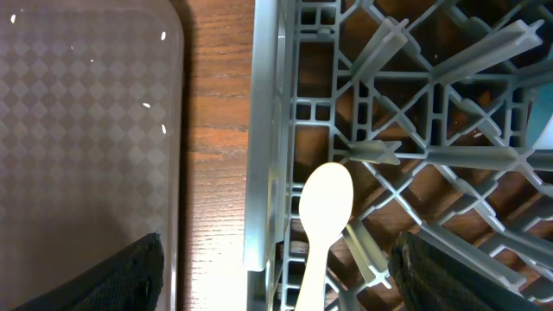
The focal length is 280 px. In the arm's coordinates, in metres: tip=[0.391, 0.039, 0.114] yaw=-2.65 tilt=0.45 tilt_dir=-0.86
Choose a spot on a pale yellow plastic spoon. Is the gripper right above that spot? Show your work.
Pale yellow plastic spoon: pixel (327, 193)
Where the gripper would land: (286, 214)
Error right in the image: about 0.024 m
Error up in the image: about 0.012 m
Image right, in the arm's axes = (cos(yaw), sin(yaw)) = (cos(-2.65), sin(-2.65)) = (-0.882, -0.472)
Image up, in the arm's axes = (-sin(yaw), cos(yaw)) = (0.472, -0.882)
Move = error right * image right + error up * image up = 0.024 * (-0.882, -0.472) + 0.012 * (0.472, -0.882) = (-0.016, -0.022) m
Target = tip + move = (0.391, 0.039) + (-0.016, -0.022) = (0.375, 0.017) m
Length of the move = sqrt((-0.016)^2 + (-0.022)^2) = 0.027 m
Lined up (within 0.02 m)? 0.027 >= 0.02, so no
